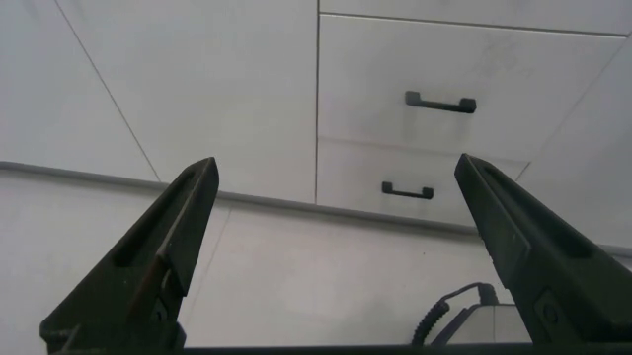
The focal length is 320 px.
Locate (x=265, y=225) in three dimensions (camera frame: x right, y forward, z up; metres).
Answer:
(-0.121, 0.822, -0.110)

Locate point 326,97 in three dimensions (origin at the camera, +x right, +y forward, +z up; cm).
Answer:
(2.2, 52.4, 13.7)

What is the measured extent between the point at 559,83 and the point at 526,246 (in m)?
0.49

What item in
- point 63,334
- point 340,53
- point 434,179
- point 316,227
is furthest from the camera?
point 316,227

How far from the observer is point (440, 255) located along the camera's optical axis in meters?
0.78

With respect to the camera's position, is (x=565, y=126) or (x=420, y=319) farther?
(x=420, y=319)

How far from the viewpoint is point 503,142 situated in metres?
0.54

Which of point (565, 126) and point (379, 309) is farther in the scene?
point (379, 309)

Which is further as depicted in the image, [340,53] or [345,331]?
[345,331]

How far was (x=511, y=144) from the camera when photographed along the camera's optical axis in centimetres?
54.1

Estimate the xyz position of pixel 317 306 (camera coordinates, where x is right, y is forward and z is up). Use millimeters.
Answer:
(10, 702, -270)

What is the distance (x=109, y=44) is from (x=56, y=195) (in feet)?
1.88

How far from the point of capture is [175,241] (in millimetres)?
87

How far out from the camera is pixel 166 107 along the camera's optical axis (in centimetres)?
59.4

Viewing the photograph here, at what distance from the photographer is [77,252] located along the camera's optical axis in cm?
77.0

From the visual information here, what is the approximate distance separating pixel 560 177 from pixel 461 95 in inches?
10.84

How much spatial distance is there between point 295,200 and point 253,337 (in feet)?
0.99

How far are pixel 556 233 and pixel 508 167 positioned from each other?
0.57 m

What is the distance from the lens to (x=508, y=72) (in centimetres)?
44.6

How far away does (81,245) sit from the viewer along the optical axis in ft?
2.57

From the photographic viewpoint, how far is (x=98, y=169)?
777 millimetres

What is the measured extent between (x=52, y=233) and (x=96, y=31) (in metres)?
0.57

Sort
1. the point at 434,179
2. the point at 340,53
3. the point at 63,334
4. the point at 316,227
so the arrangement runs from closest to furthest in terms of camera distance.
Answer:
the point at 63,334 → the point at 340,53 → the point at 434,179 → the point at 316,227
